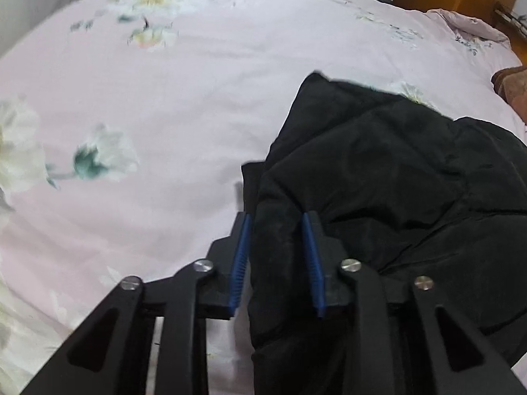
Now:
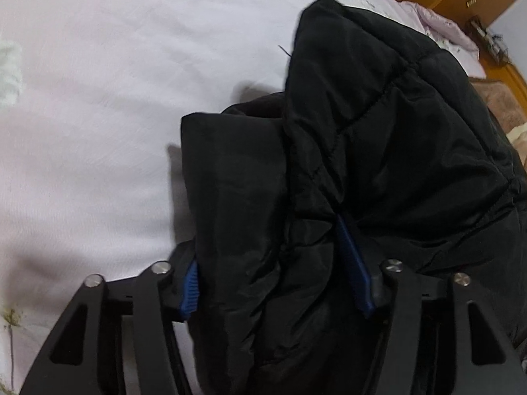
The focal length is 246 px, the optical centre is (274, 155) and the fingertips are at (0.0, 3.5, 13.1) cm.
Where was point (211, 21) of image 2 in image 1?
[255, 94]
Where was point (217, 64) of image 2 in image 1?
[264, 126]
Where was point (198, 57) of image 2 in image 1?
[251, 124]
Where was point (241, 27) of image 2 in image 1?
[276, 94]
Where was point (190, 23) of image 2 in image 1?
[240, 100]
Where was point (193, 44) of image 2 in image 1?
[245, 116]
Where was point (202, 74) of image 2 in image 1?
[255, 135]
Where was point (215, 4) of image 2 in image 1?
[255, 79]
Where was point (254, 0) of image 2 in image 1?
[284, 66]
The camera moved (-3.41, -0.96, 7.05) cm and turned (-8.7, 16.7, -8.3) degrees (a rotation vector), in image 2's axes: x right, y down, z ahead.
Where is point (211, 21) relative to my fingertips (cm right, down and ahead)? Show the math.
Match in image 1: (255, 94)
Lens distortion: too large to triangulate
Depth ≈ 16.9 cm
Right of the camera ≈ -4.9 cm
Down from the camera ≈ -10.6 cm
Offset = (right, down, depth) - fingertips = (-4.9, -10.6, 16.9) - (0.0, 3.5, 13.1) = (-4.9, -14.1, 3.8) cm
Between the fingers? no
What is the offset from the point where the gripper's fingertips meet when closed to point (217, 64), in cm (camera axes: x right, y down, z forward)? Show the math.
Match in image 1: (264, 126)
Lens distortion: too large to triangulate
Depth ≈ 15.2 cm
Right of the camera ≈ -3.8 cm
Down from the camera ≈ -6.0 cm
Offset = (right, down, depth) - fingertips = (-3.8, -6.0, 15.2) - (0.0, 3.5, 13.1) = (-3.8, -9.5, 2.1) cm
Between the fingers? no
